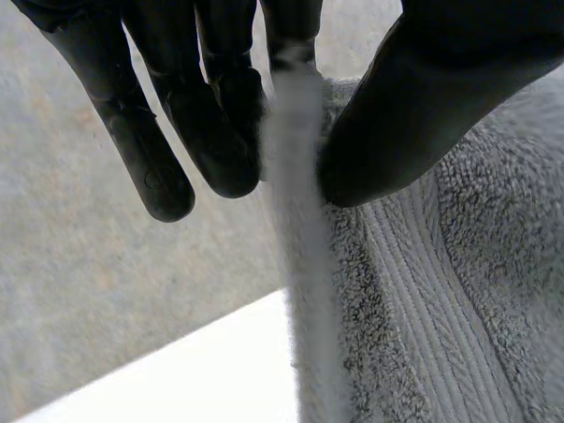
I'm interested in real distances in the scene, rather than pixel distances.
- how far away is pixel <14, 348> from pixel <13, 323>
- Approximately 3.7cm.
- What depth would a depth sensor at the camera report for pixel <72, 127>?
- Somewhere near 58.8cm.
- Estimate the camera's range to pixel <14, 348>.
- 53.8cm from the camera.
- Camera distance of pixel <72, 92>?
- It's about 59.1cm away.
- Pixel <122, 323> is how far from the camera?
- Somewhere near 60.6cm.
